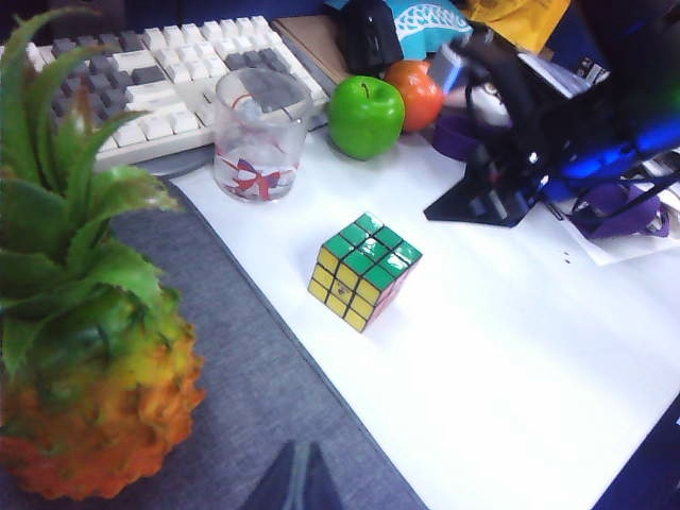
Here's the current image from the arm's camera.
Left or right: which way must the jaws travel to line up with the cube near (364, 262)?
right
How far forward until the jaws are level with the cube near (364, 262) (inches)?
9
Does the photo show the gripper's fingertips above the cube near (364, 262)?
no
